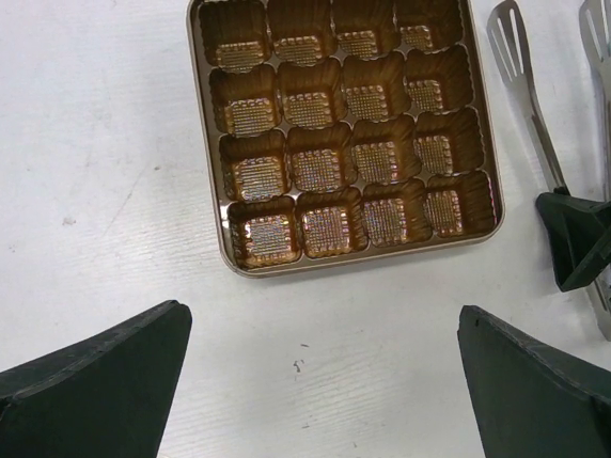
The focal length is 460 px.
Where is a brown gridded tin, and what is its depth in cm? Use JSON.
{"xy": [357, 178], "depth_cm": 33.2}
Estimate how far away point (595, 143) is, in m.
0.370
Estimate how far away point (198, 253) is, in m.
0.333
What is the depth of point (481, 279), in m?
0.355
